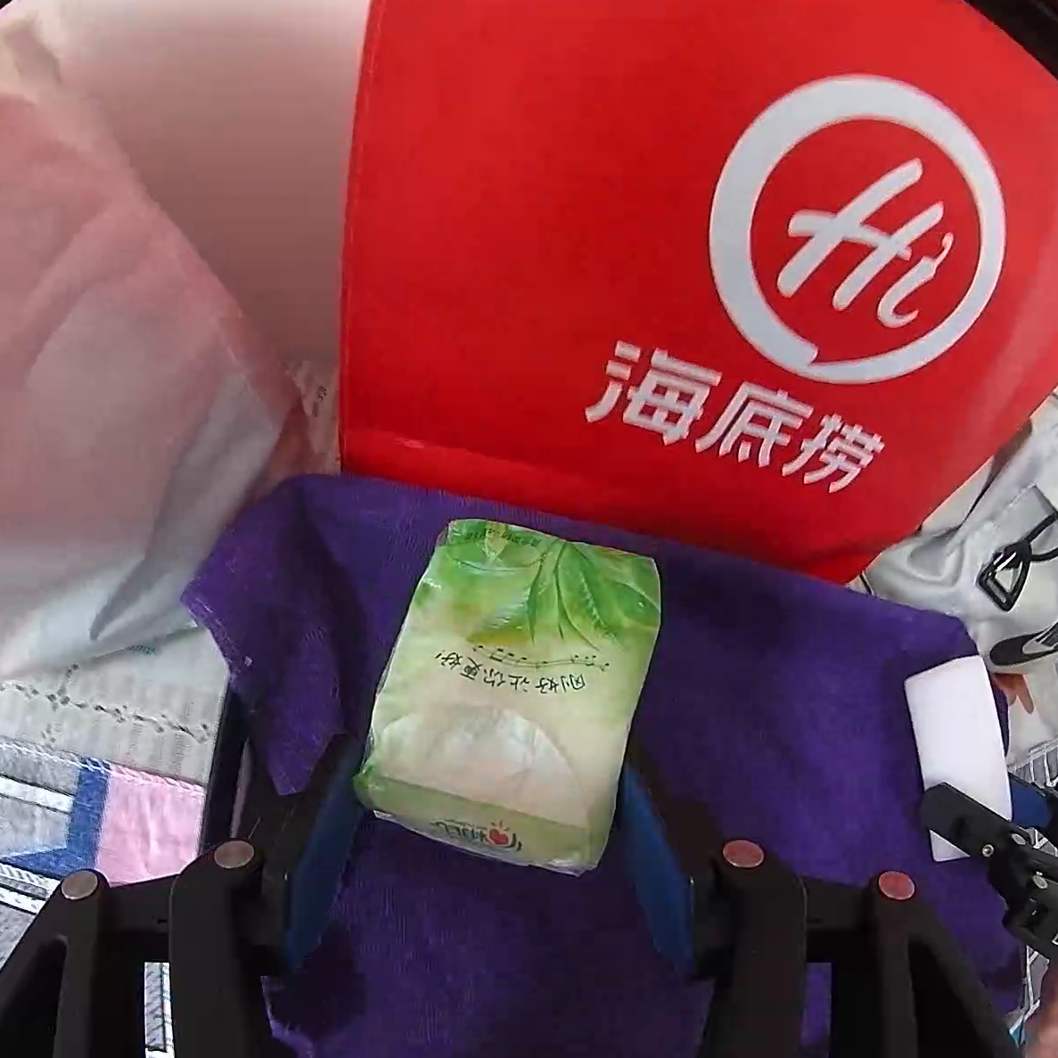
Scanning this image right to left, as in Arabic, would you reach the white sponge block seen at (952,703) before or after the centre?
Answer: before
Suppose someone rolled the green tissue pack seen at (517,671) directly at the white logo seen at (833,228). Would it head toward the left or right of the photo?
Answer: right
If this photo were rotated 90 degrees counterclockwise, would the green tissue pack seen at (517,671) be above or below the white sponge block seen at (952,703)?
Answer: below
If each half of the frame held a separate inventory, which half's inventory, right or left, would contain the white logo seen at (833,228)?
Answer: right
